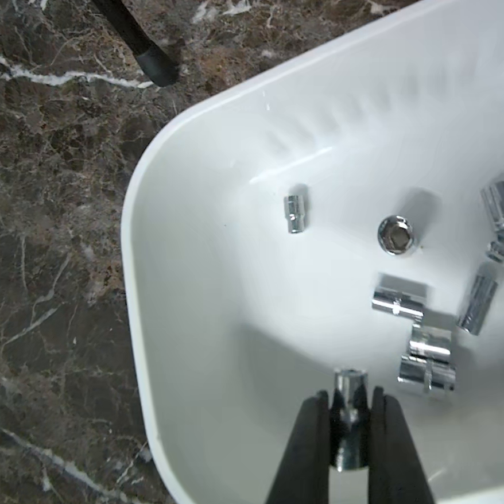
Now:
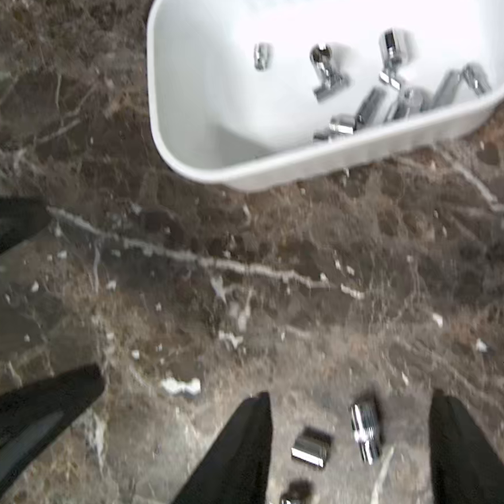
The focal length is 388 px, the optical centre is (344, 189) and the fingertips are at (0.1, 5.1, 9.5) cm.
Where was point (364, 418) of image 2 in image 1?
out of view
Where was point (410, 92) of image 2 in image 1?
out of view
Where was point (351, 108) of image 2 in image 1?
[447, 301]
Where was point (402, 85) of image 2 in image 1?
out of view
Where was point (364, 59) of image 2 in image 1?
[461, 213]
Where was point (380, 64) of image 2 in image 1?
[489, 233]
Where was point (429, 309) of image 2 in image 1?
out of view
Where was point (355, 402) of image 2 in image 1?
out of view
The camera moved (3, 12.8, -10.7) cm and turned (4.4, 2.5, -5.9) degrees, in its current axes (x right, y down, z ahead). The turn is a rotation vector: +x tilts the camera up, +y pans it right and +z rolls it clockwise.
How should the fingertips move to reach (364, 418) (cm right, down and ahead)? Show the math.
Same point in image 1: out of view, so can't triangulate
Estimated depth ~ 23.3 cm
Right of the camera ~ 1.2 cm
Down from the camera ~ 12.8 cm
From the fingertips = (right, down, depth) - fingertips = (1.2, 12.8, 23.3) - (0.1, 5.1, 9.5) = (1.1, 7.7, 13.8) cm
If I closed now, would that point be between the fingertips? no
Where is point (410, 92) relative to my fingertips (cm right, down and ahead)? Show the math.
Same point in image 1: out of view, so can't triangulate
Estimated depth ~ 28.5 cm
Right of the camera ~ 4.9 cm
Down from the camera ~ -6.7 cm
From the fingertips = (right, down, depth) - fingertips = (4.9, -6.7, 28.5) - (0.1, 5.1, 9.5) = (4.8, -11.8, 19.0) cm
If I closed now, would that point be between the fingertips? no
